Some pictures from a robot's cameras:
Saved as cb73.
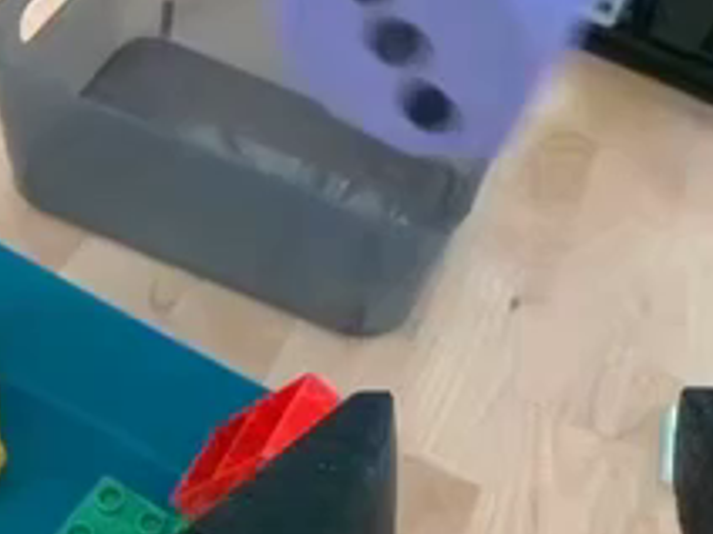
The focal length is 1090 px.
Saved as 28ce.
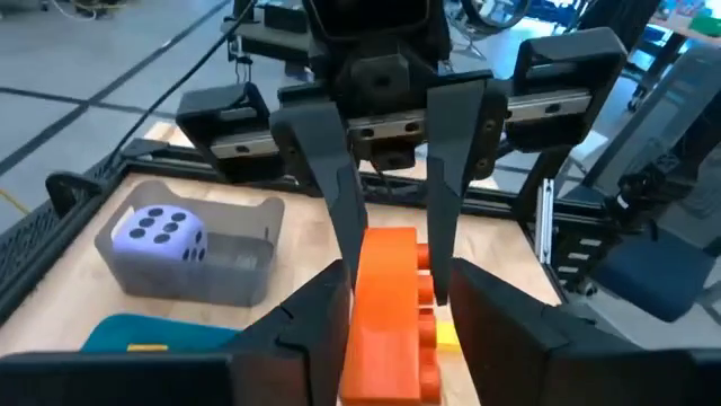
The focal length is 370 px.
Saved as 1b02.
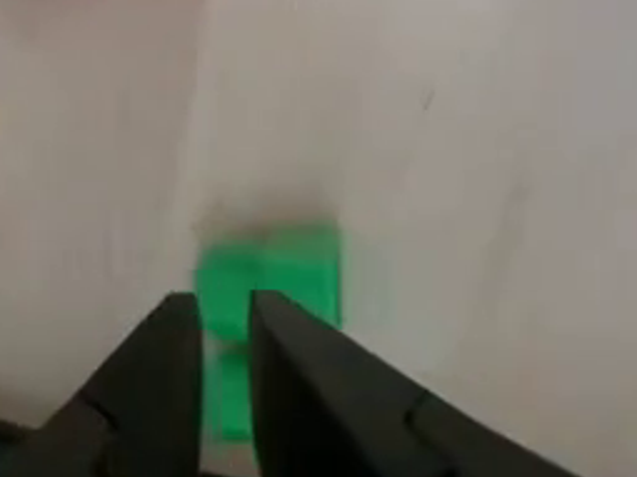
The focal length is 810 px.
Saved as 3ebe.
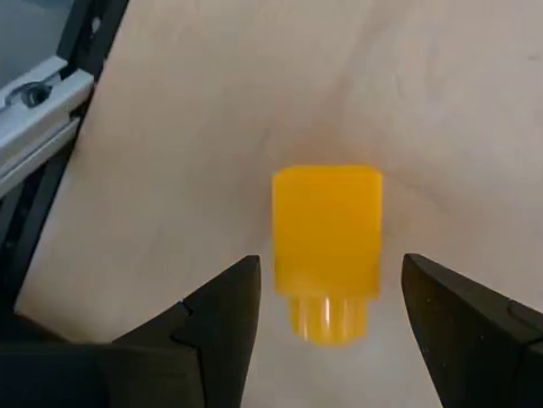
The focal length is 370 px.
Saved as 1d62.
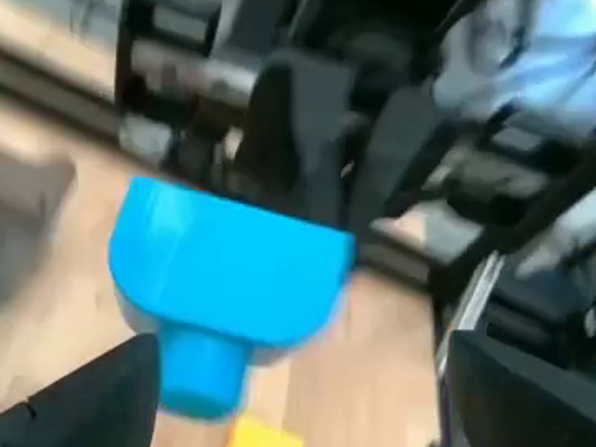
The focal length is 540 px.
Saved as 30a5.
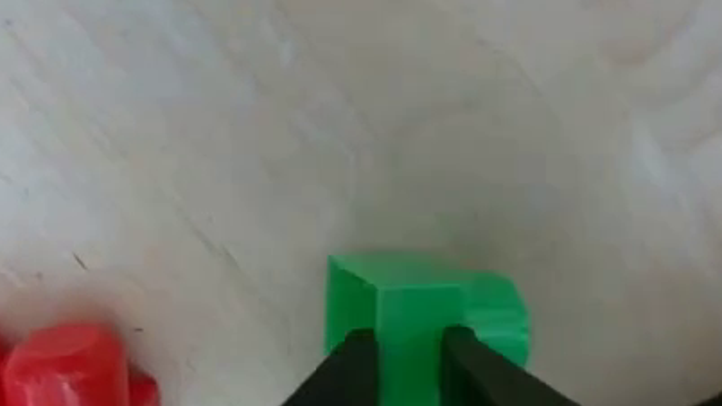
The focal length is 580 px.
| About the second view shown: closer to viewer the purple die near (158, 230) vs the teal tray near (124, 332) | The teal tray. |
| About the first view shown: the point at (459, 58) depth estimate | 29.3 cm. |
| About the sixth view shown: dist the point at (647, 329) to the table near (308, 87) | 8.8 cm. |
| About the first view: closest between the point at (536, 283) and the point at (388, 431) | The point at (388, 431). |
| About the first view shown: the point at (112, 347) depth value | 37.2 cm. |
